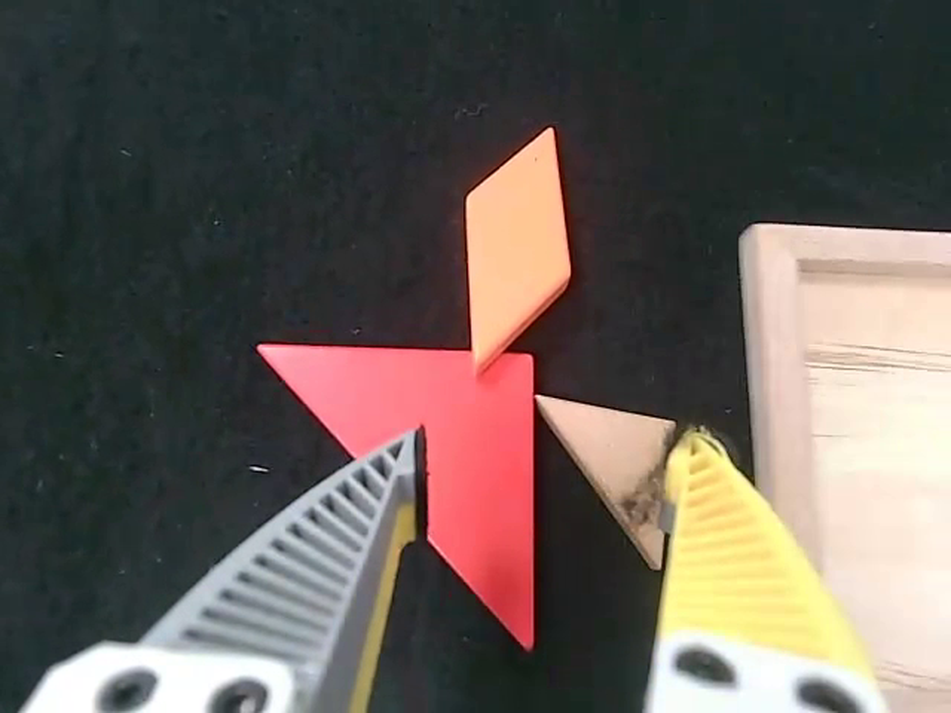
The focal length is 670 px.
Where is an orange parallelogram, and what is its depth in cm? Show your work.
Location: (517, 248)
Endpoints: (467, 253), (568, 247)
Apparent size = sqrt((568 - 467)^2 + (253 - 247)^2) = 101 px
Actual size: about 2.6 cm
Depth = focal length * actual size / apparent size = 670 * 2.6 / 101 = 17.2 cm
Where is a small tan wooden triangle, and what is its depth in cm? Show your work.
Location: (611, 446)
Endpoints: (592, 486), (675, 427)
Apparent size = sqrt((675 - 592)^2 + (486 - 427)^2) = 102 px
Actual size: about 2.5 cm
Depth = focal length * actual size / apparent size = 670 * 2.5 / 102 = 16.4 cm
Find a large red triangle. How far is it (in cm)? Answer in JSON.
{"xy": [448, 432], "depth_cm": 16.6}
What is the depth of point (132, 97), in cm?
19.6
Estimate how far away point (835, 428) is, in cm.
16.8
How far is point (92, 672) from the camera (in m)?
0.069
